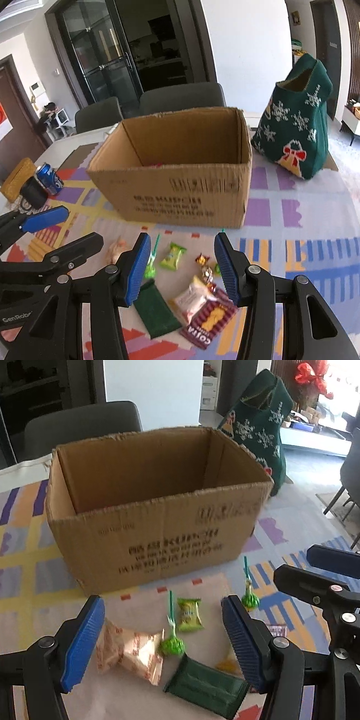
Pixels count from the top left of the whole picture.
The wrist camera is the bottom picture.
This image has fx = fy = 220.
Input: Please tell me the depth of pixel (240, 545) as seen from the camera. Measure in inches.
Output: about 12 inches
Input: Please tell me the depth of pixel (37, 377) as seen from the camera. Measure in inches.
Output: about 78 inches
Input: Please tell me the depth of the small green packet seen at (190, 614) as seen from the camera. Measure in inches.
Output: about 10 inches
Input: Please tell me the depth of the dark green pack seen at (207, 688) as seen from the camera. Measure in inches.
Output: about 8 inches
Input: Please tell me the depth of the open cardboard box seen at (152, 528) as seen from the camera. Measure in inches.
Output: about 8 inches
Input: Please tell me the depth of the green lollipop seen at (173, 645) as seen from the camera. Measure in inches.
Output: about 9 inches
